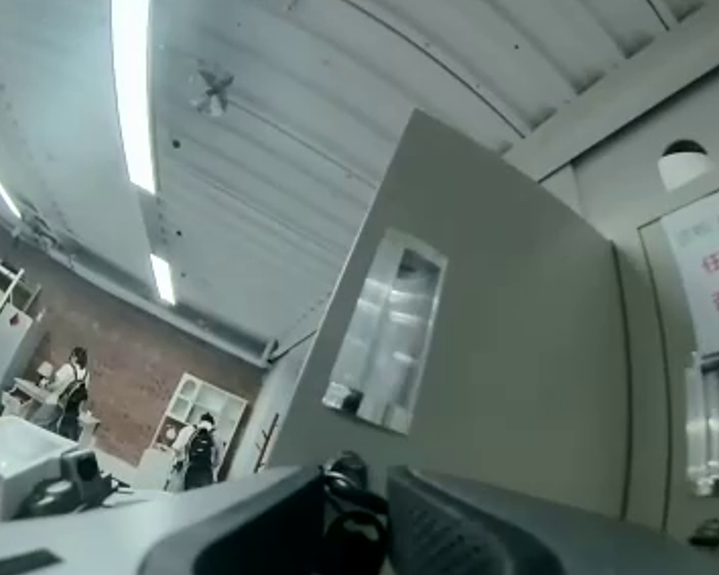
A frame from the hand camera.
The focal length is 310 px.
How far does the camera sit from the spot at 598,228 (meters)? A rough figure will do. Just the number.
0.8
How much further from the lens than the spot at 122,118 is the spot at 157,427 (meters)? A rough figure will do. Just the number.
2.5
What's the z-distance of the spot at 175,364 from the camera (meters)? A rough figure will do. Just the number.
4.2
